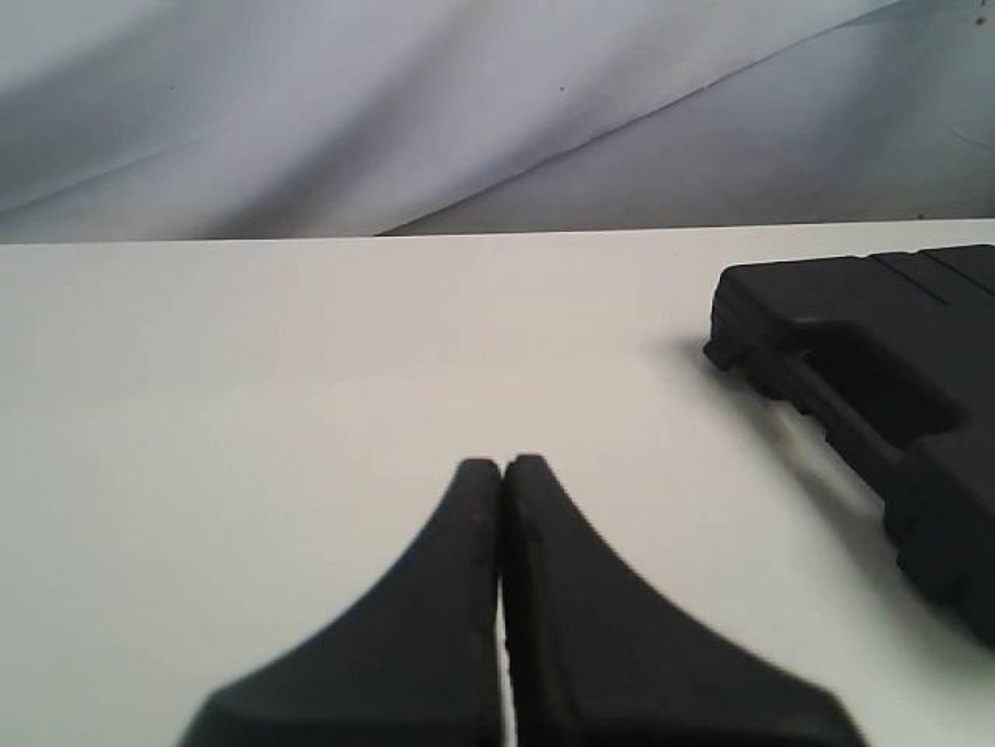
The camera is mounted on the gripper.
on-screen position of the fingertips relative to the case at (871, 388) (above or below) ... below
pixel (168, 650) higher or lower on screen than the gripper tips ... lower
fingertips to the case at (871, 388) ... 37 centimeters
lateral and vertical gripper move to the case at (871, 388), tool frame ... right 21 centimeters, down 10 centimeters
